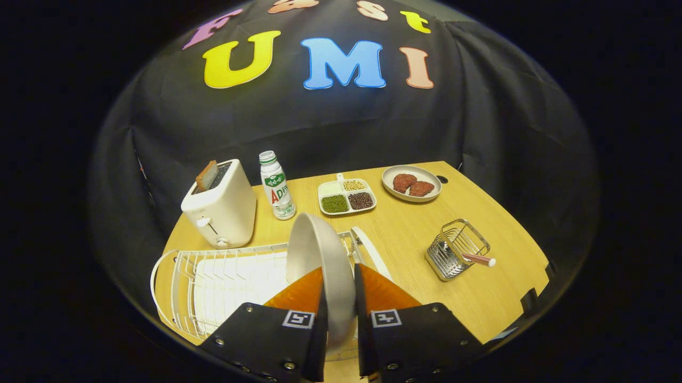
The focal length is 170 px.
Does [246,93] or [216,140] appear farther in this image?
[216,140]

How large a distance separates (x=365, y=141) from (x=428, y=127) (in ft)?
1.228

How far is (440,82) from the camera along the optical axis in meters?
0.626

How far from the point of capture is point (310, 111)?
1.914 ft

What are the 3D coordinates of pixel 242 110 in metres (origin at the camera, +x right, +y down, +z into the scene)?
(-0.383, -0.376, 0.483)

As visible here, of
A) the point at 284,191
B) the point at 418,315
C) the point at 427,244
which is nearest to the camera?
the point at 418,315

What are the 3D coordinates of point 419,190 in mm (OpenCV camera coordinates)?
(217, -26, 483)

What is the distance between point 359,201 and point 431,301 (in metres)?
0.328

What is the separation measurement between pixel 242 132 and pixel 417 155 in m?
0.841

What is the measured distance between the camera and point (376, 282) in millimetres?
107

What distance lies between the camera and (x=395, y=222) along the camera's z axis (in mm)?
408

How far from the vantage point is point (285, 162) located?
66.9cm

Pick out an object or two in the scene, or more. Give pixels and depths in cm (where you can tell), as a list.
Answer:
- white wire dish rack (213, 287)
- pale plate (314, 250)
- wooden table (405, 239): 35.7 cm
- white bottle (277, 186): 35.7 cm
- small wire basket (457, 250)
- white toaster (221, 210): 27.0 cm

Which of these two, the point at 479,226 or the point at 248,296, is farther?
the point at 479,226

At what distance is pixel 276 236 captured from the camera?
377 mm

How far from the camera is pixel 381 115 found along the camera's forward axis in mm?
675

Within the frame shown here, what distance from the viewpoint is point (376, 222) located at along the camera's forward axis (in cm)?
41.1

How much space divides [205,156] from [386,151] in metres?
0.807
